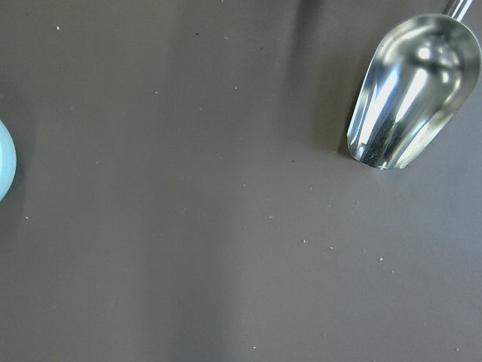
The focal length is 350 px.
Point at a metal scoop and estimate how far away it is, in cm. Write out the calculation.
Pixel: (424, 69)
Opposite edges: (376, 50), (454, 111)
Size in the image = √((454 − 376)² + (111 − 50)²) = 99 px
Actual size ≈ 9.6 cm
Depth = focal length × actual size ÷ size in the image = 350 × 9.6 ÷ 99 = 33.9 cm
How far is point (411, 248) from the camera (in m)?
0.365
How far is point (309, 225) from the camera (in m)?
0.367
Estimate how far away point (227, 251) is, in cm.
36.9
